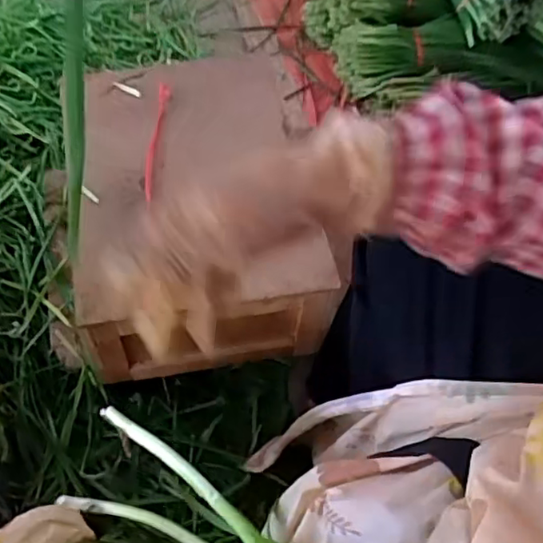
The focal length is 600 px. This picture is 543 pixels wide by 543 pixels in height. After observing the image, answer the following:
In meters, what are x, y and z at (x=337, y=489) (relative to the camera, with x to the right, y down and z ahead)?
(0.043, 0.144, 0.381)

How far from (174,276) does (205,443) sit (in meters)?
0.46

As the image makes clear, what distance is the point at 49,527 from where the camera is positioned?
0.42 metres

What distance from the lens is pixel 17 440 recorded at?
0.69m

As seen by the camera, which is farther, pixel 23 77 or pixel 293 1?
pixel 293 1

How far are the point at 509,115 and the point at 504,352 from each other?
0.30 m

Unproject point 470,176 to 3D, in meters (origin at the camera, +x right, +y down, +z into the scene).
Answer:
(0.092, -0.042, 0.308)

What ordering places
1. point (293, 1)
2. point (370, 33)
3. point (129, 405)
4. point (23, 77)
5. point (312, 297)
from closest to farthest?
point (312, 297), point (129, 405), point (23, 77), point (370, 33), point (293, 1)

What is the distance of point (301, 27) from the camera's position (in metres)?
1.25

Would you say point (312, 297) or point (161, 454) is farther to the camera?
point (312, 297)

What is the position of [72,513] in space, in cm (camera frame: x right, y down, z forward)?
(-15.8, 19.1, 43.7)

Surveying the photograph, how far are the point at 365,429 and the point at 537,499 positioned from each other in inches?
11.42

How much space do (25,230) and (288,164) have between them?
591 millimetres

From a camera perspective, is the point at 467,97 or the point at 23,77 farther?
the point at 23,77

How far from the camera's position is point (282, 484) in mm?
708

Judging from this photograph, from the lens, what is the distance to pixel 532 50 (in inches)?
43.33

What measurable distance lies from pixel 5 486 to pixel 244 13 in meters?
1.02

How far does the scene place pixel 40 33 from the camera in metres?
0.96

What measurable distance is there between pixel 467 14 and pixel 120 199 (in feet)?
2.37

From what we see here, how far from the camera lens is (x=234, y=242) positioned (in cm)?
29.5

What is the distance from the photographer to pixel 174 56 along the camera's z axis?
1203 millimetres

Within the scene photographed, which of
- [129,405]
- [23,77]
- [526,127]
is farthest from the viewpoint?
[23,77]

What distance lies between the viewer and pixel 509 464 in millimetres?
276
